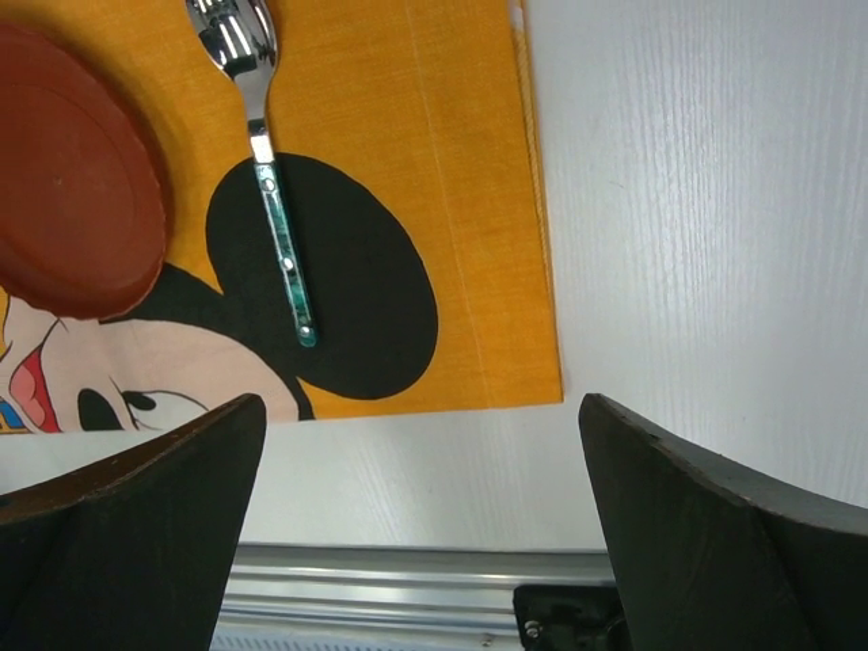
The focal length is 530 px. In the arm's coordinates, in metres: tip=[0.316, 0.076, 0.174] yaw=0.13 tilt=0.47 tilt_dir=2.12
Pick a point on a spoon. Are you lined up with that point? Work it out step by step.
Spoon: pixel (233, 27)
Spot straight below the gripper: (484, 244)
Error right in the image: about -0.119 m
Error up in the image: about 0.103 m
Image right, in the arm's axes = (cos(yaw), sin(yaw)) = (cos(0.13), sin(0.13)) = (0.992, 0.130)
Image up, in the arm's axes = (-sin(yaw), cos(yaw)) = (-0.130, 0.992)
Move = error right * image right + error up * image up = -0.119 * (0.992, 0.130) + 0.103 * (-0.130, 0.992) = (-0.131, 0.087) m
Goal = tip + move = (0.316, 0.076) + (-0.131, 0.087) = (0.185, 0.163) m
Distance to move = sqrt((-0.131)^2 + 0.087^2) = 0.157 m
Lined up (within 0.02 m)? 0.157 >= 0.02, so no
